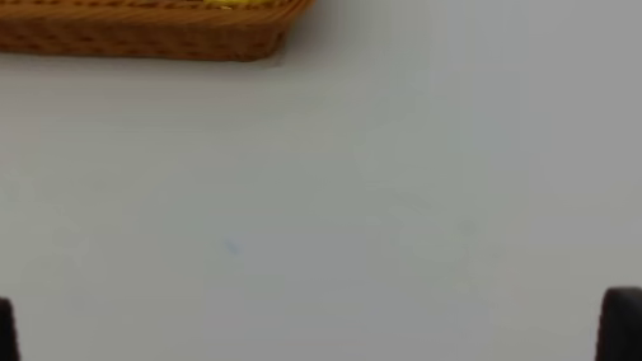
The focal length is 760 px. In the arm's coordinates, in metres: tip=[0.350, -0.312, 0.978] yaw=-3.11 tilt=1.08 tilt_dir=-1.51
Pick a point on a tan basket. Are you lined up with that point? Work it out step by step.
Tan basket: pixel (106, 24)
Going straight down, the gripper lands: below the image
Error right in the image ~ -0.130 m
Error up in the image ~ 0.328 m
Image right, in the arm's axes = (cos(yaw), sin(yaw)) = (cos(-3.11), sin(-3.11)) = (-1.000, -0.032)
Image up, in the arm's axes = (-sin(yaw), cos(yaw)) = (0.032, -1.000)
Move = error right * image right + error up * image up = -0.130 * (-1.000, -0.032) + 0.328 * (0.032, -1.000) = (0.140, -0.324) m
Goal = tip + move = (0.350, -0.312) + (0.140, -0.324) = (0.490, -0.636) m
Length of the move = sqrt(0.140**2 + (-0.324)**2) = 0.353 m
Lined up (within 0.02 m)? 0.353 >= 0.02, so no
